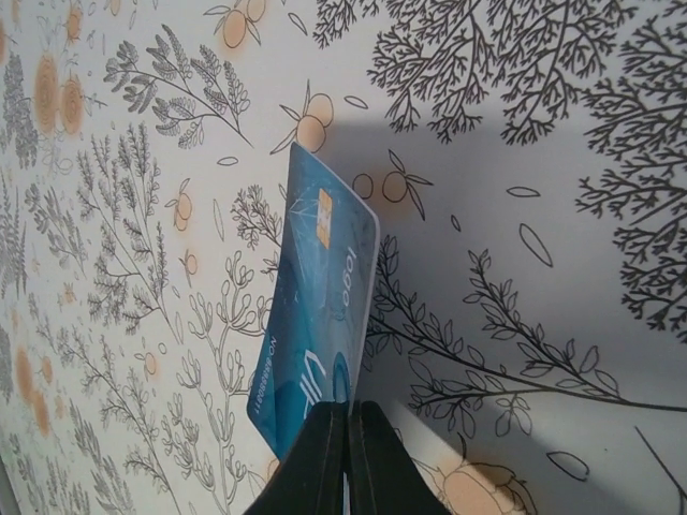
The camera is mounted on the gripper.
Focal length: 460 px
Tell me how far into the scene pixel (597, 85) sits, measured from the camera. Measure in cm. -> 7.4
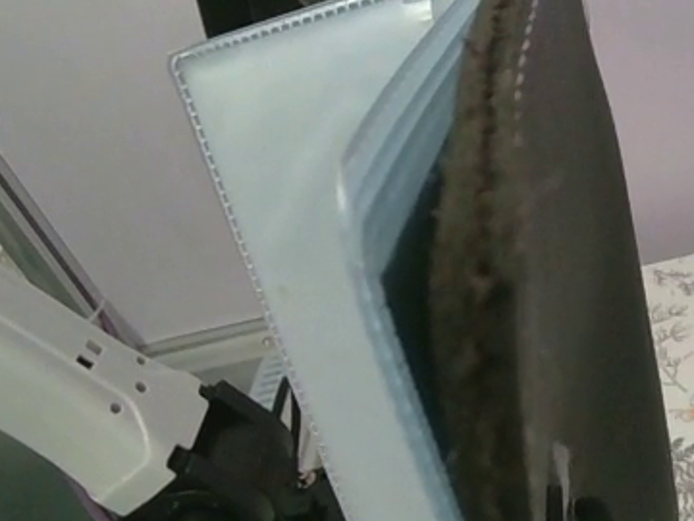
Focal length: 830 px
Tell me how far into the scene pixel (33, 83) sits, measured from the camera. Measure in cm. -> 72.2
